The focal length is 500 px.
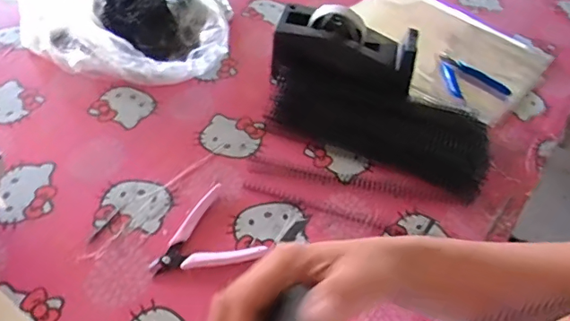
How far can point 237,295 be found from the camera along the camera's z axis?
0.933 feet

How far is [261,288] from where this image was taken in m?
0.283

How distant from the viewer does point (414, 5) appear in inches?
34.43

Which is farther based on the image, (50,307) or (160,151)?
(160,151)

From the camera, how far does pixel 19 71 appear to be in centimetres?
70.0

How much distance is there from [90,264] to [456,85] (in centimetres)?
57.1

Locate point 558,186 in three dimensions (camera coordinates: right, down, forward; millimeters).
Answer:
(900, 81, 1707)

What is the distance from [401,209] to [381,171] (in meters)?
0.056

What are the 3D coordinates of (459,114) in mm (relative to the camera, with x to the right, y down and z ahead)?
(240, -66, 697)

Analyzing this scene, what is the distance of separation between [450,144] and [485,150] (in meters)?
0.052

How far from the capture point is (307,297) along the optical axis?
0.839ft

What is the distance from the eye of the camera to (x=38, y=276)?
51.7cm

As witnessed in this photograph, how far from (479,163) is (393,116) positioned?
0.406 feet

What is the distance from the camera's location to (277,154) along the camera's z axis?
0.648 meters

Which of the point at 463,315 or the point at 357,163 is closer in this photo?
the point at 463,315

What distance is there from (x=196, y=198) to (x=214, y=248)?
0.218 ft

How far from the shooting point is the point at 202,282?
0.530m

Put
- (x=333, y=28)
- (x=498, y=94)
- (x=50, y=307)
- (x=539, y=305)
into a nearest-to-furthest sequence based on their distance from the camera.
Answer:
(x=539, y=305), (x=50, y=307), (x=333, y=28), (x=498, y=94)

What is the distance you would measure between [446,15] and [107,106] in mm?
588

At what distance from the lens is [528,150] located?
2.264ft

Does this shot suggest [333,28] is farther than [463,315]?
Yes

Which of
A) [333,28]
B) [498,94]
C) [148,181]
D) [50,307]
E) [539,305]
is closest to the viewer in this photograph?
[539,305]

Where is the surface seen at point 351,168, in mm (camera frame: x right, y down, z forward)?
(84, 8, 646)
